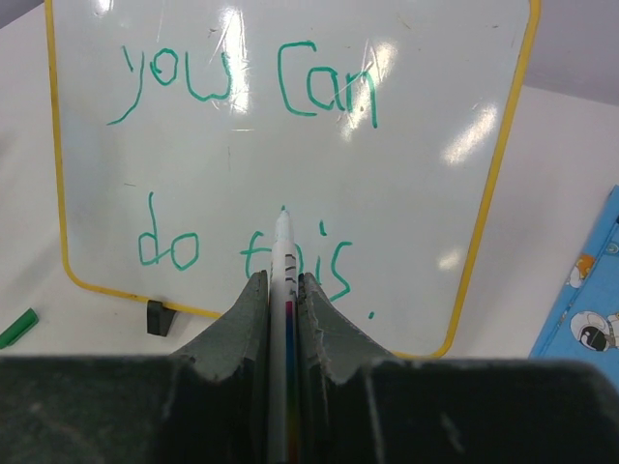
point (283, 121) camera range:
302 mm
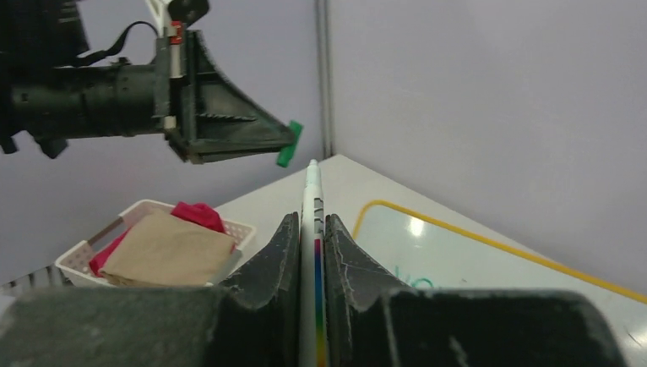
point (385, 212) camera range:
434 mm
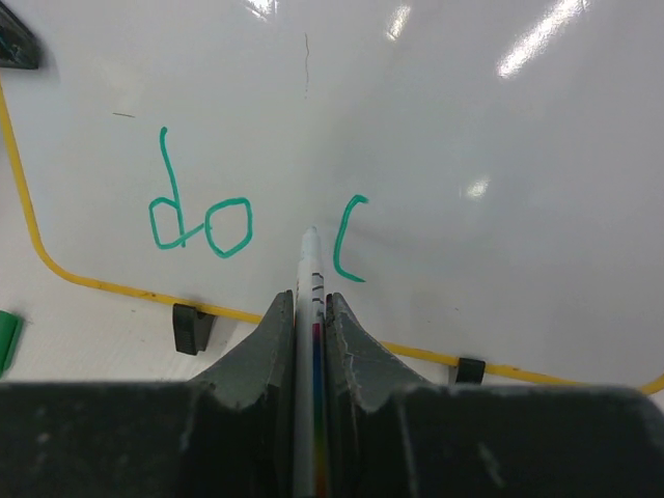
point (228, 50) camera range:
185 mm
